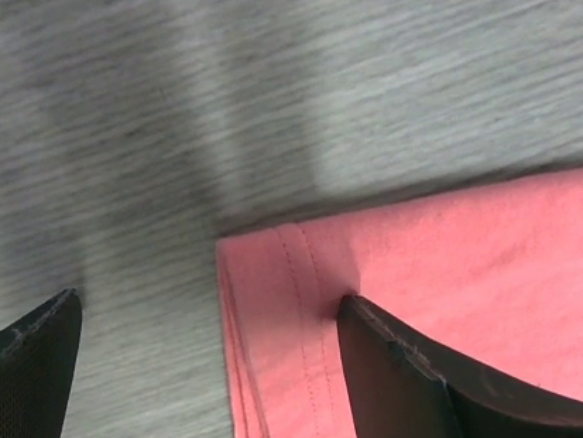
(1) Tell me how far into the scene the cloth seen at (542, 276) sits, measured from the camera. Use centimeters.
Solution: 16.0 cm
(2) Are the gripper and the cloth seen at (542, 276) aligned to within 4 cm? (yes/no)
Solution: no
